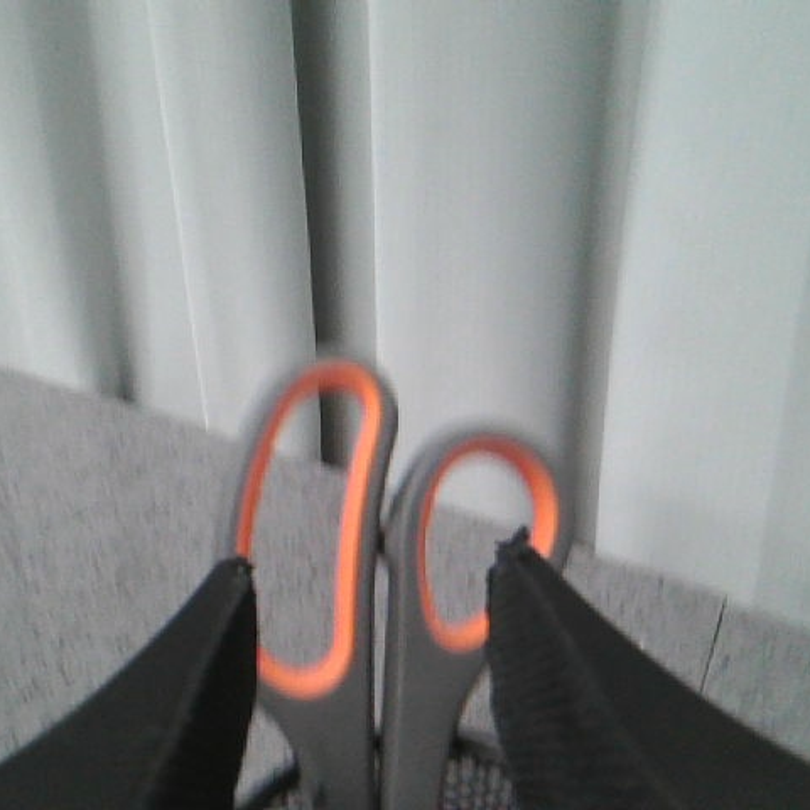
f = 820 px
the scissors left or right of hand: left
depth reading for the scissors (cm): 16.6
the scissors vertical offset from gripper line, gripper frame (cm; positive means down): 4.6
